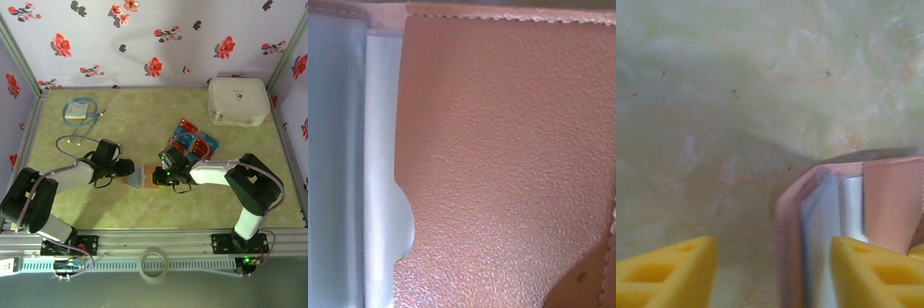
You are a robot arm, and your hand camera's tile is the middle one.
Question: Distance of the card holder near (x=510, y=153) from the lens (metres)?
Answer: In camera coordinates, the card holder near (x=510, y=153) has a depth of 0.088 metres.

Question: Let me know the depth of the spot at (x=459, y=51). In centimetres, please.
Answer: The spot at (x=459, y=51) sits 9.2 centimetres from the camera.

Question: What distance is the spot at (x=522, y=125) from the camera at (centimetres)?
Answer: Relative to the camera, the spot at (x=522, y=125) sits at a depth of 8.6 centimetres.

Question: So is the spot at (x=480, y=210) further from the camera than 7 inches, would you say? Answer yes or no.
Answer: No.

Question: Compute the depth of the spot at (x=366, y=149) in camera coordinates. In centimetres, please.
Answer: Looking through the camera, the spot at (x=366, y=149) is about 11.5 centimetres away.

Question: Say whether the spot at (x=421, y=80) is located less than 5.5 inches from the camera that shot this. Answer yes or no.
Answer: Yes.

